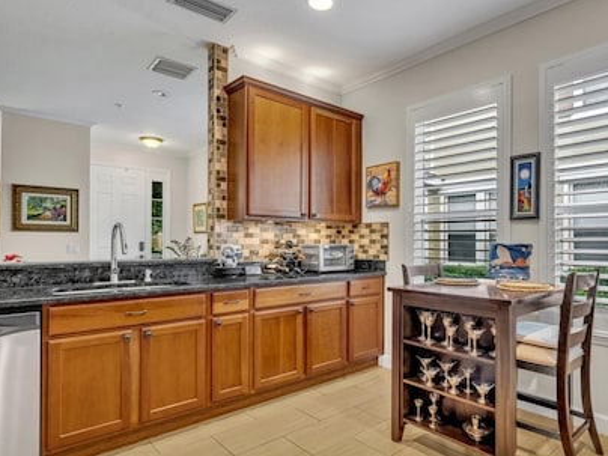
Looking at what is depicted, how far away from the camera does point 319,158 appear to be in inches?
146

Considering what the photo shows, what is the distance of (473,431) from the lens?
1863mm

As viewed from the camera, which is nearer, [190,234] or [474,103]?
[474,103]

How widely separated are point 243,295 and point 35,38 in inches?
98.2

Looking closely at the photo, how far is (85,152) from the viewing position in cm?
359

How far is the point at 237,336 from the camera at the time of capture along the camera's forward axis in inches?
108

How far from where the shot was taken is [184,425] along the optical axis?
2576mm

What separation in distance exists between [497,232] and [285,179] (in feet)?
5.97

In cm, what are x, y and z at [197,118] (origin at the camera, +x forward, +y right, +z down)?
(358, -89, -95)

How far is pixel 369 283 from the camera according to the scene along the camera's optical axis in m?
3.56

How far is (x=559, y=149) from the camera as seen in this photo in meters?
2.40

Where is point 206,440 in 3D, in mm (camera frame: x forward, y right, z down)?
(2388, -571, 1296)

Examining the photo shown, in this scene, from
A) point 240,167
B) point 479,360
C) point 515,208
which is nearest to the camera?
point 479,360

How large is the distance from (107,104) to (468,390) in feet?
12.1

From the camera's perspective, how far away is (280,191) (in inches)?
136

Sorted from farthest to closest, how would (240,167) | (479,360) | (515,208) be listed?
(240,167)
(515,208)
(479,360)

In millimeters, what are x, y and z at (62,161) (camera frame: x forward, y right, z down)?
(3588, -1985, -542)

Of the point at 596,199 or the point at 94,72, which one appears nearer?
the point at 596,199

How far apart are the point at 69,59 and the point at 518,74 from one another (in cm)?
351

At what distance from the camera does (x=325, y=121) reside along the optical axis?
3762 mm

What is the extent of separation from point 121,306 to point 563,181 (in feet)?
9.34

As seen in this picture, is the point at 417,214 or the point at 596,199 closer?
the point at 596,199

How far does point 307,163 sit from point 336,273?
1058 mm
